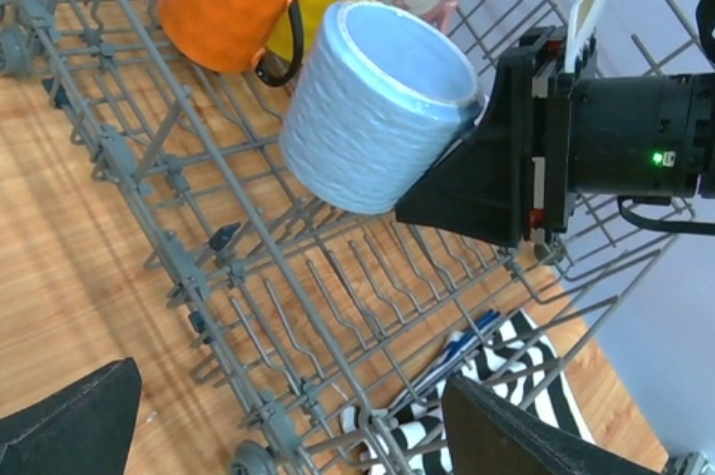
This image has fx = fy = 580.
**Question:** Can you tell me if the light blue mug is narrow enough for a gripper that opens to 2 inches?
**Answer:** nope

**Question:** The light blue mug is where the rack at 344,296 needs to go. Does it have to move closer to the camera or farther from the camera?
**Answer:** closer

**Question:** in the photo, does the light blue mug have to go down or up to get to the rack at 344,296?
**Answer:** down

